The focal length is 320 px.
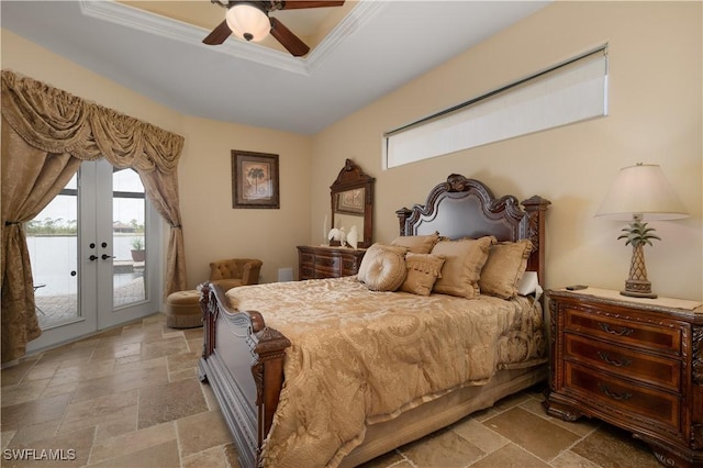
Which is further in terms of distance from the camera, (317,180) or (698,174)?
(317,180)

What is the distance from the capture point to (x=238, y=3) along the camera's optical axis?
1.97 metres

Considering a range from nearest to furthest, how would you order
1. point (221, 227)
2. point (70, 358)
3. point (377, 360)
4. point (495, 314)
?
point (377, 360), point (495, 314), point (70, 358), point (221, 227)

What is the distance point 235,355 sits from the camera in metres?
1.91

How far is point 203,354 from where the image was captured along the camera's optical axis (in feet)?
8.84

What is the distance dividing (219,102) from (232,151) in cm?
99

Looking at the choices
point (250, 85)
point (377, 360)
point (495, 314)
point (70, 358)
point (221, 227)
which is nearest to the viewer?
point (377, 360)

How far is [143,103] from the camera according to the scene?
4.22 meters

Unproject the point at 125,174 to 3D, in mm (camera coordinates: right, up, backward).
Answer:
(-3073, 815, -4316)

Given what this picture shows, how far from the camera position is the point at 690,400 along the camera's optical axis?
156cm

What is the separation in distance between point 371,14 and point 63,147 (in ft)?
10.6

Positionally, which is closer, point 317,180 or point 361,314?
point 361,314

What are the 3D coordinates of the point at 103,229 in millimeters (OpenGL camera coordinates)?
(-3108, 62, -3979)

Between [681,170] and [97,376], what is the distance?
453 centimetres

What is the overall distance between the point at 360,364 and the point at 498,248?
1601 millimetres

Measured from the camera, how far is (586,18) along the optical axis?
2303 mm

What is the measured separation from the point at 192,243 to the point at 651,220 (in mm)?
5297

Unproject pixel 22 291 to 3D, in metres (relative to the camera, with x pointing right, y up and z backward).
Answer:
(-3.00, -0.53, -2.89)

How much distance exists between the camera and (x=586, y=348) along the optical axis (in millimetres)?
1979

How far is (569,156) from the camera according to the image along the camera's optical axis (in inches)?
95.0

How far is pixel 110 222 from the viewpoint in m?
4.07

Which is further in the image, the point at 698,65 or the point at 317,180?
the point at 317,180

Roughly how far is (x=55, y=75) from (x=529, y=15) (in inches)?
178
